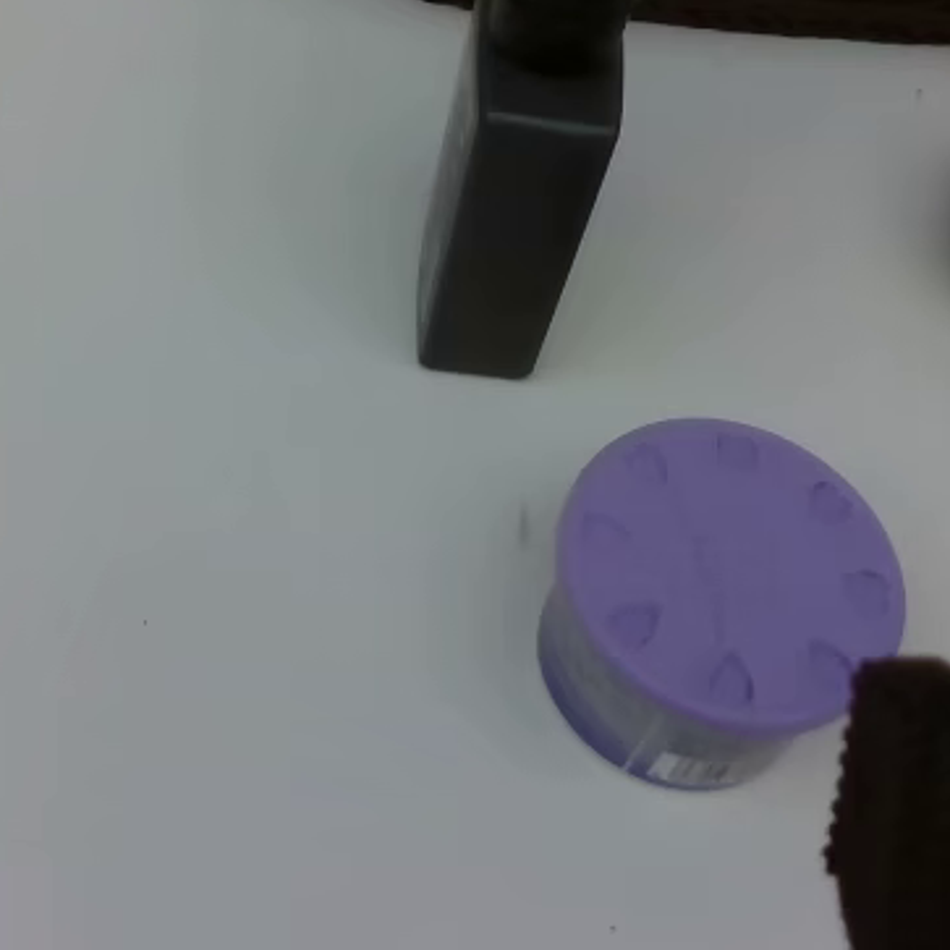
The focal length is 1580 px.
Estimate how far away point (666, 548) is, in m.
0.35
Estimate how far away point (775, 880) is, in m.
0.36
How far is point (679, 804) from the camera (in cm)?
37.4
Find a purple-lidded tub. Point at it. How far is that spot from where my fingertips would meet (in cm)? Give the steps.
Where the fingertips would meet: at (348, 716), depth ≈ 12.4 cm
Purple-lidded tub: at (728, 577), depth ≈ 35.0 cm
Ahead = object depth − fingertip depth = 35.0 − 12.4 = 22.6 cm
Right of the fingertips ≈ 9.0 cm
Down from the fingertips ≈ 2.4 cm
Total distance = √(ahead² + right² + down²) = √(22.6² + 9.0² + 2.4²) = 24.4 cm
